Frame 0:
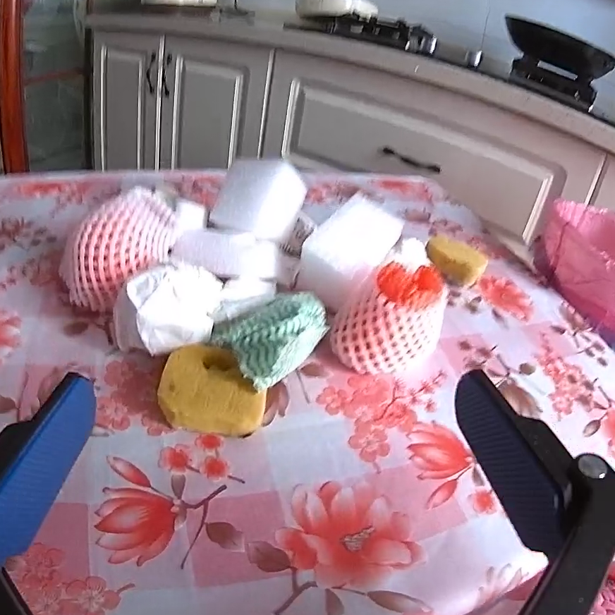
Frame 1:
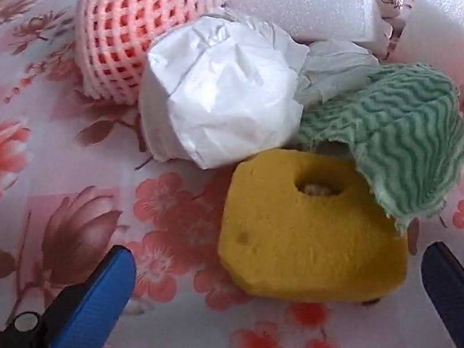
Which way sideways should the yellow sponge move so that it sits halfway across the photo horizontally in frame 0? Right
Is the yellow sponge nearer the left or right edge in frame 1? Right
